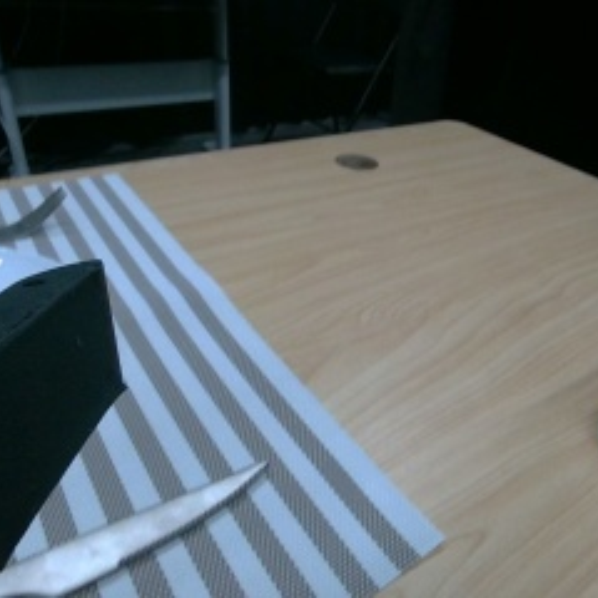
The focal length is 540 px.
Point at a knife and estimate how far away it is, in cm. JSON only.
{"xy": [71, 566], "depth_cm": 20.7}
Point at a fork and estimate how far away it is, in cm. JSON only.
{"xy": [21, 227], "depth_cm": 40.4}
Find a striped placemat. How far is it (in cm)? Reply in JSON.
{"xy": [325, 531], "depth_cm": 23.6}
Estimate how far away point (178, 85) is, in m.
2.144
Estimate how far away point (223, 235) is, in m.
0.442
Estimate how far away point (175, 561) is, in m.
0.217
